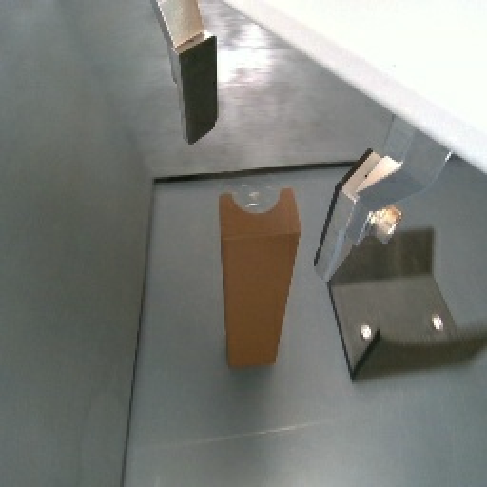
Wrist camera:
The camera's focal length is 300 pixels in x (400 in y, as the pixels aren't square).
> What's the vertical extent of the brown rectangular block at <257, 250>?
0.150 m
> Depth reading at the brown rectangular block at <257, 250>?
0.181 m
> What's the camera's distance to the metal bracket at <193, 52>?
0.124 m
